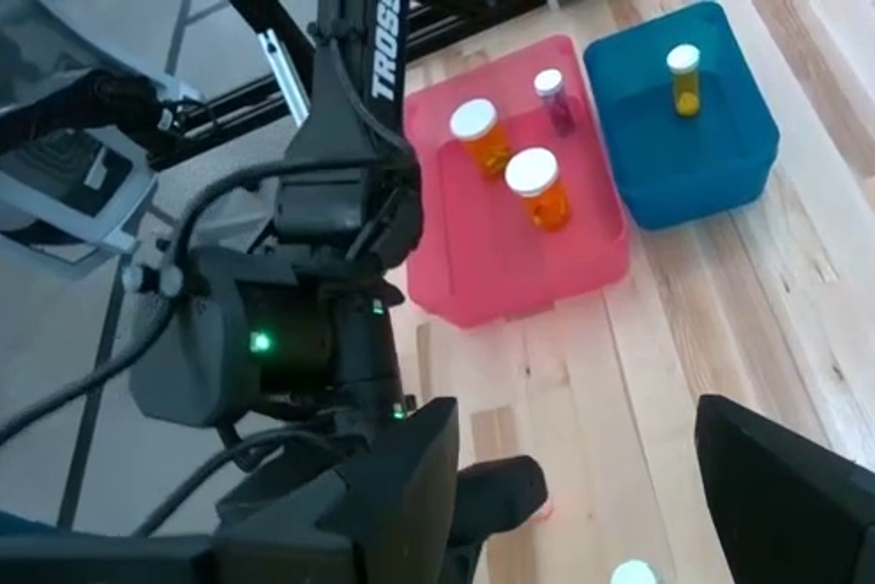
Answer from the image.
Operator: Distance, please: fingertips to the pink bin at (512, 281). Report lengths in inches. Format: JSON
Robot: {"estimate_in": 14}
